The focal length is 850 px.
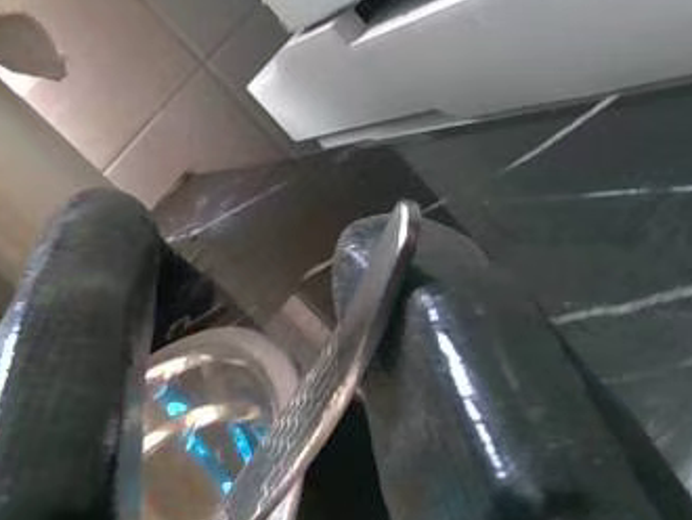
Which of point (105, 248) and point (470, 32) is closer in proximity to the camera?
point (105, 248)

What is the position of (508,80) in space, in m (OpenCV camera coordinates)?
(0.063, -0.071, 0.346)

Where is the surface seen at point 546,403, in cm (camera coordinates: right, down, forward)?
(1.5, 1.1, 6.6)

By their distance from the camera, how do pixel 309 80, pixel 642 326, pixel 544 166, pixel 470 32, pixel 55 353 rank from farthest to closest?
pixel 309 80 > pixel 470 32 > pixel 544 166 > pixel 642 326 > pixel 55 353

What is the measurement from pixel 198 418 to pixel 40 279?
137mm

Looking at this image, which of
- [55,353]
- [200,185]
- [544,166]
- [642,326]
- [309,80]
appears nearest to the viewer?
[55,353]

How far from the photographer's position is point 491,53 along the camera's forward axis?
342 millimetres

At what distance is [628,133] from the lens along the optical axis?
26.8cm

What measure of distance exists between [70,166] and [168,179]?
155 mm

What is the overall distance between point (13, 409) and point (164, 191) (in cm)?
53.6

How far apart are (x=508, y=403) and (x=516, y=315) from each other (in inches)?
0.40

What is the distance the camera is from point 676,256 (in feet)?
0.678

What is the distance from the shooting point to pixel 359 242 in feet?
0.298

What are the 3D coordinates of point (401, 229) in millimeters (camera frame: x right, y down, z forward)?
(5, -3, 86)

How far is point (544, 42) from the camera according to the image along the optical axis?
0.317 meters

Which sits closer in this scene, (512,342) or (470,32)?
(512,342)

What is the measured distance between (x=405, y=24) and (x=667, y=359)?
23.4 centimetres

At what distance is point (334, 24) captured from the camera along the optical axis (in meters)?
0.416

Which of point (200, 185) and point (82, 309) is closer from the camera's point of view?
point (82, 309)

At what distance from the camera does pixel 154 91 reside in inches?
22.44

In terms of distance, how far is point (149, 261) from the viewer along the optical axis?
3.25 inches

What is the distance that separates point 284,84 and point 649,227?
0.313 meters

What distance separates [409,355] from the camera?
0.075 metres
